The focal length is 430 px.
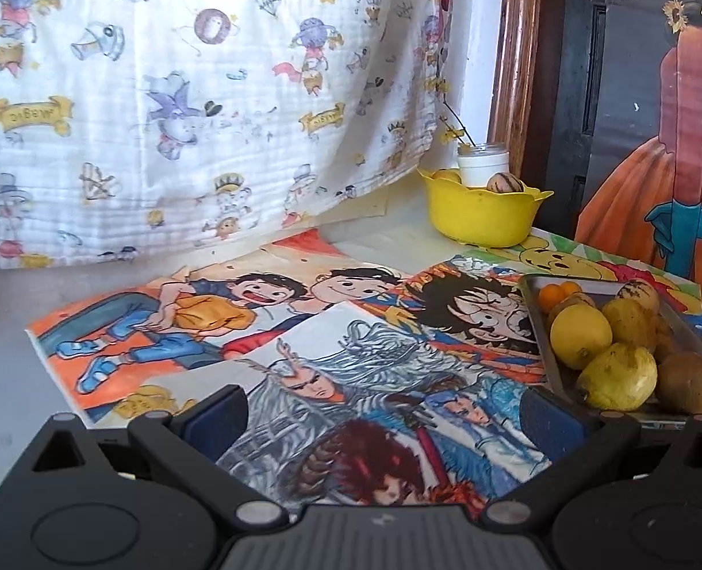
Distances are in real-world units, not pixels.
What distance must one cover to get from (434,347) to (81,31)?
38.3 cm

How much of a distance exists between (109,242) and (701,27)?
1127 mm

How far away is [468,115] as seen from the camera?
0.769 m

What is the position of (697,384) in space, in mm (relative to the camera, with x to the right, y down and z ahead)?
(253, 74, 230)

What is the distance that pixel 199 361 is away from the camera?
286 millimetres

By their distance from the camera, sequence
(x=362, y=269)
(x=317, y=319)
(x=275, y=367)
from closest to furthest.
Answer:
(x=275, y=367) → (x=317, y=319) → (x=362, y=269)

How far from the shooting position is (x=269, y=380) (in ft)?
0.916

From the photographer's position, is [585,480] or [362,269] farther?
[362,269]

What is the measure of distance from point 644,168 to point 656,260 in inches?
8.40

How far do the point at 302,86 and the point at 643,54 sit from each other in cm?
80.3

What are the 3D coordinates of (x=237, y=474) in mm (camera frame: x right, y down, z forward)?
(-55, 90, 184)

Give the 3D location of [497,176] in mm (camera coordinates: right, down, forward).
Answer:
(206, -155, 565)

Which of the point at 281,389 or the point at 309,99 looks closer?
the point at 281,389

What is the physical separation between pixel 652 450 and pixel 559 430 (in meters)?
0.031

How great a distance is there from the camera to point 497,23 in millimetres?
671

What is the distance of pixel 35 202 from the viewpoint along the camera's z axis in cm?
25.5

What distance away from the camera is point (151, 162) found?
1.035ft

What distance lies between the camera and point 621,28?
0.684m

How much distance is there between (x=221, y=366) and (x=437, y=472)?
0.530ft

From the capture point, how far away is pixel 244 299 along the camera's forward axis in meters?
0.395

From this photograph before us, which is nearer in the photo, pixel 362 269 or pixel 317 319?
pixel 317 319

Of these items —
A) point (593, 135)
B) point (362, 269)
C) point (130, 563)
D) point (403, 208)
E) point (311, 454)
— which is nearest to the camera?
point (130, 563)

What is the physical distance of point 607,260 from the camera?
24.95 inches
